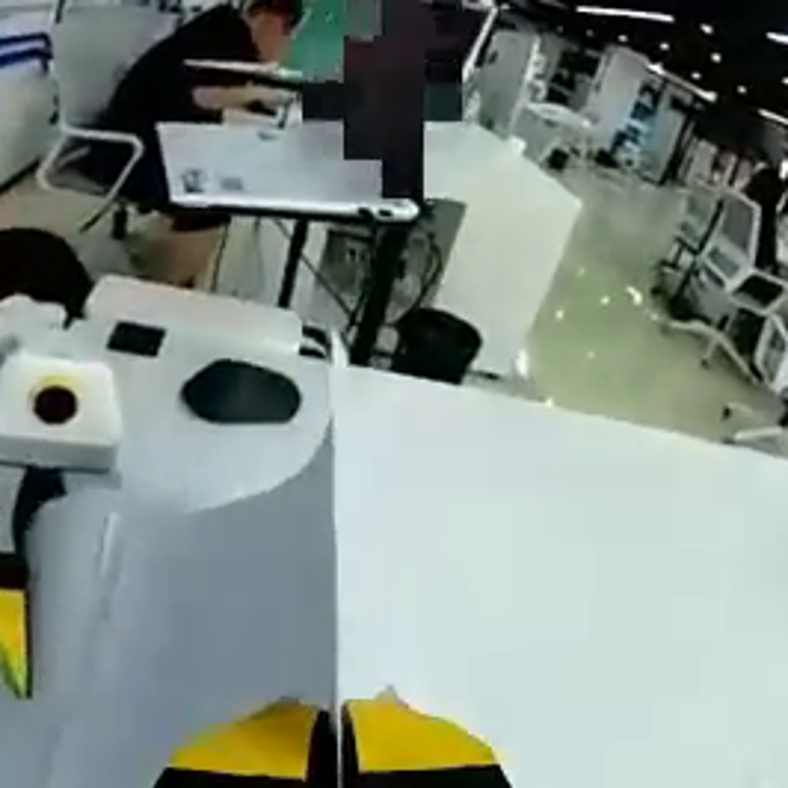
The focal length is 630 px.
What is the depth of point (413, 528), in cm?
47.1
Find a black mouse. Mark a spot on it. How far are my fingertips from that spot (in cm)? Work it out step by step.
Where the fingertips would meet: pixel (380, 677), depth ≈ 12.8 cm
Black mouse: pixel (229, 392), depth ≈ 52.5 cm
Forward = object depth − fingertip depth = 52.5 − 12.8 = 39.7 cm
Right of the fingertips ≈ -9.5 cm
Down from the fingertips ≈ -8.1 cm
Total distance = √(forward² + right² + down²) = √(39.7² + (-9.5)² + (-8.1)²) = 41.6 cm
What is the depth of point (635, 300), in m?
3.800
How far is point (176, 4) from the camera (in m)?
4.061
